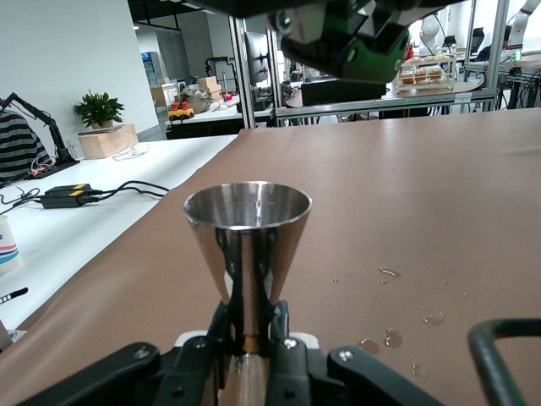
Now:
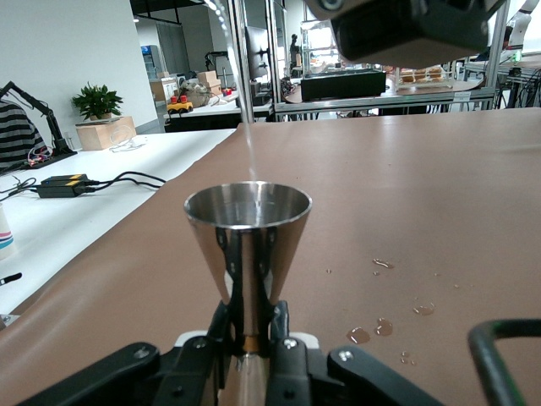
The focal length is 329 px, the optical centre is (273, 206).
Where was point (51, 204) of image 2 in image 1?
[55, 214]
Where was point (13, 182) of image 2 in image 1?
[17, 193]
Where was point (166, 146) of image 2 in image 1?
[168, 154]
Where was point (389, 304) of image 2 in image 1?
[397, 313]
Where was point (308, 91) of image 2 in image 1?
[309, 95]
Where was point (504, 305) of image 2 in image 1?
[514, 314]
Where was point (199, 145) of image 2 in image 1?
[201, 151]
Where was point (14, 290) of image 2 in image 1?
[21, 305]
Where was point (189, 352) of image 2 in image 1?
on the gripper
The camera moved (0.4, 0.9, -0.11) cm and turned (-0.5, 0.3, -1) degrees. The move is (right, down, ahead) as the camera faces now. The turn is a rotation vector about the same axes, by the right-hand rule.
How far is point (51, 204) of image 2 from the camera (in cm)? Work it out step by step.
Match in image 1: (55, 214)
Lens distortion: small
With the camera's turn undone = (55, 214) rotated by (0.5, -0.3, 1) degrees = (52, 207)
Shift in y = 207 − 204 = 3 px, too small to triangulate
Depth ≈ 77.6 cm
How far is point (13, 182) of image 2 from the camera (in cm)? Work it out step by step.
Match in image 1: (17, 193)
Lens distortion: small
With the camera's turn undone = (17, 193) rotated by (0.5, -0.3, 1) degrees = (14, 186)
Shift in y = 186 − 182 = 4 px, too small to triangulate
Depth ≈ 97.8 cm
